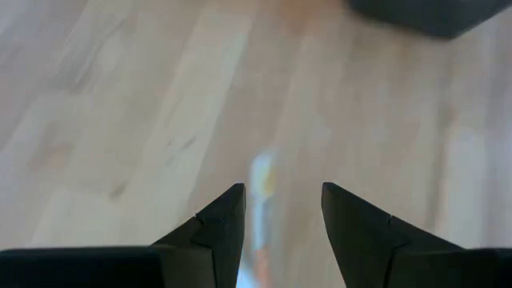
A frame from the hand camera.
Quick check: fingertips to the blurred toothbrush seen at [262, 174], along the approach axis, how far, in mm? 87 millimetres
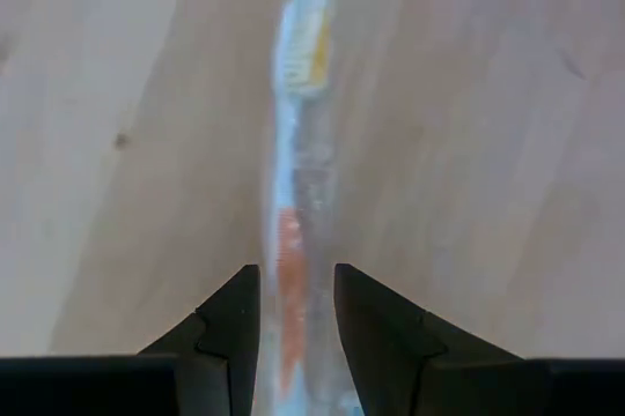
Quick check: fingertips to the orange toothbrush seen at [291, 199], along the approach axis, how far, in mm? 24 millimetres
